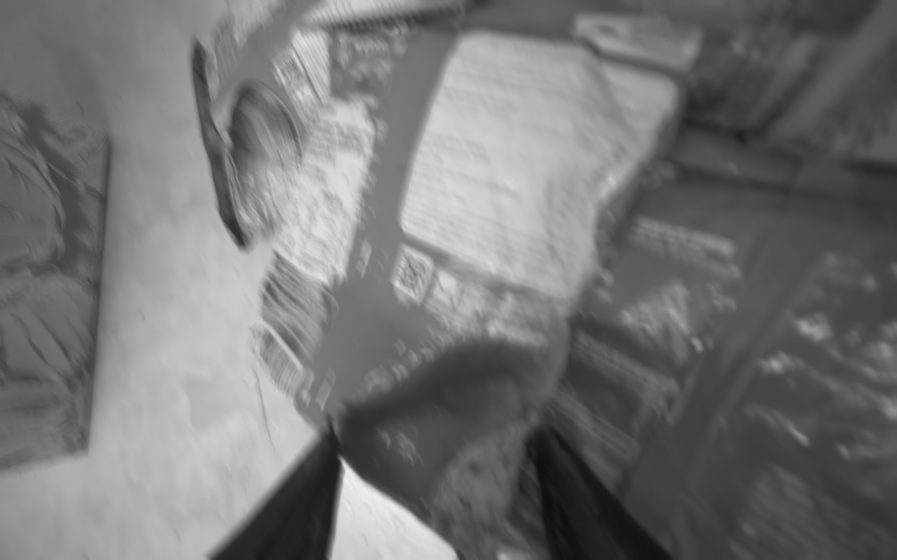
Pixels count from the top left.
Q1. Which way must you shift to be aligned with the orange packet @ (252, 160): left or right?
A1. I'd say left.

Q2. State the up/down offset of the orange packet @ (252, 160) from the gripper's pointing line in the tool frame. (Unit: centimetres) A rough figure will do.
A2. 6 cm up relative to the gripper axis.

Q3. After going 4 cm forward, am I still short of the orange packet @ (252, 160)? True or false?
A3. true

